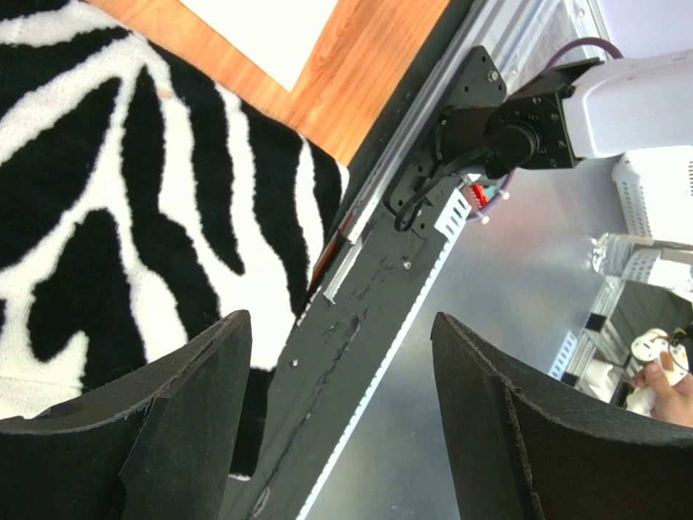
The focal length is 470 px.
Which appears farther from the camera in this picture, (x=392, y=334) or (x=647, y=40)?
(x=647, y=40)

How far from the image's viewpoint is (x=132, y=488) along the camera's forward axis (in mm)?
65

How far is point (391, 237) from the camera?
0.459 m

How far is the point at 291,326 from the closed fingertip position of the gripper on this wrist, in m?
0.216

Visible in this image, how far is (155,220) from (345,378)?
0.247 m

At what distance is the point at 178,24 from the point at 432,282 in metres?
0.337

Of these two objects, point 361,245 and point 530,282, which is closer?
point 361,245

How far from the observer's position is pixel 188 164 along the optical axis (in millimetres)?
292

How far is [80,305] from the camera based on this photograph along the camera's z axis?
25.8 centimetres

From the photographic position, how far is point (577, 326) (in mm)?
752

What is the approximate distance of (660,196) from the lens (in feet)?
2.294

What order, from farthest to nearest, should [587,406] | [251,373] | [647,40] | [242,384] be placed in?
[647,40] → [251,373] → [242,384] → [587,406]

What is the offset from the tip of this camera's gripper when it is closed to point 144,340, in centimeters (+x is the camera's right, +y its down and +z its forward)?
(-12.0, 2.8, 13.1)

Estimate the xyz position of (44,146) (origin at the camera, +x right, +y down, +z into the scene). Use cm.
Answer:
(-15.3, -5.7, 23.4)

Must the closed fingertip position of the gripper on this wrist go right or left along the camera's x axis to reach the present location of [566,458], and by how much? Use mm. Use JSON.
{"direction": "right", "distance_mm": 30}

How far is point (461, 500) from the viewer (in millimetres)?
111

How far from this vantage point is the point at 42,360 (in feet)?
0.808

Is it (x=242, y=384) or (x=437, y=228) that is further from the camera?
(x=437, y=228)

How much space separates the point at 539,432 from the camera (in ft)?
0.223

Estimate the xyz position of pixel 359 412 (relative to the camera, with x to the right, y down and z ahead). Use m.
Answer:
(0.013, 0.156, 0.475)

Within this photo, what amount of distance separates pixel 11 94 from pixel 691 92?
379 millimetres

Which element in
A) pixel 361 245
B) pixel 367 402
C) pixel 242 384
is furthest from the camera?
pixel 367 402

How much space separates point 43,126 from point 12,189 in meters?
0.035

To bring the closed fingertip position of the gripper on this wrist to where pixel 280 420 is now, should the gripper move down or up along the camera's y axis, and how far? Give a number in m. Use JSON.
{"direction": "down", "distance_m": 0.123}

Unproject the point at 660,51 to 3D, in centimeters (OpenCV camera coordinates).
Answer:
(41.5, -27.5, 61.7)

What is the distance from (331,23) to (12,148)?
253 mm

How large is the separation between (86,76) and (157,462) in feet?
0.772
